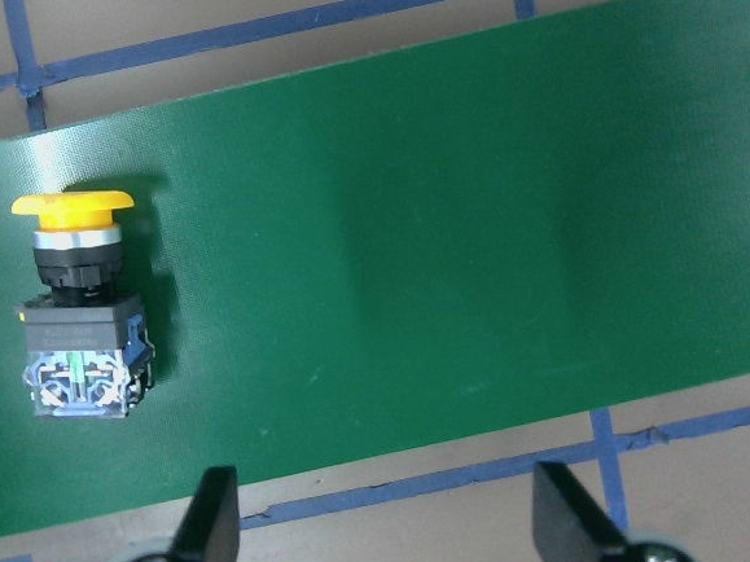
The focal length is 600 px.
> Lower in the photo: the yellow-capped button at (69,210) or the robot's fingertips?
The robot's fingertips
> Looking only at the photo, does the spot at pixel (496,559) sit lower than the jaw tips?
Yes
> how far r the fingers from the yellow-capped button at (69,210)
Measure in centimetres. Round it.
Around 14 cm
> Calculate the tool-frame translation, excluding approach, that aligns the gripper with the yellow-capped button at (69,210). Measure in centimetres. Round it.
11 cm to the left and 7 cm up
